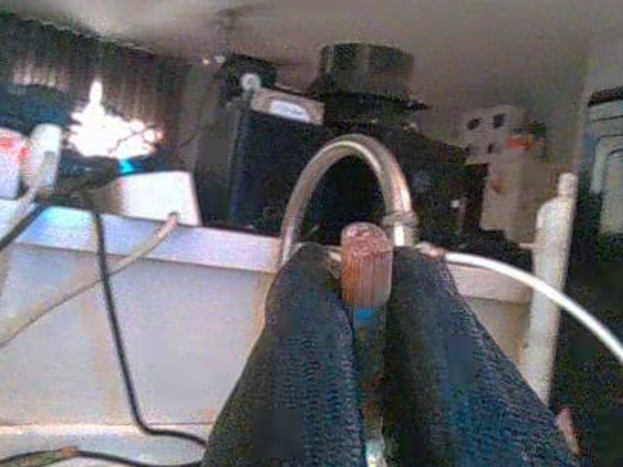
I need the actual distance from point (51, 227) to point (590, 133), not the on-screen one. roughly 21.2 inches
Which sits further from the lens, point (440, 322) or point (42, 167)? point (42, 167)
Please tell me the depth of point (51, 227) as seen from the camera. roughly 20.5 inches
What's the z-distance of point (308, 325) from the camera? roughly 2.9 inches
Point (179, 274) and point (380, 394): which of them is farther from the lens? point (179, 274)
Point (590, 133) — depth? roughly 25.6 inches
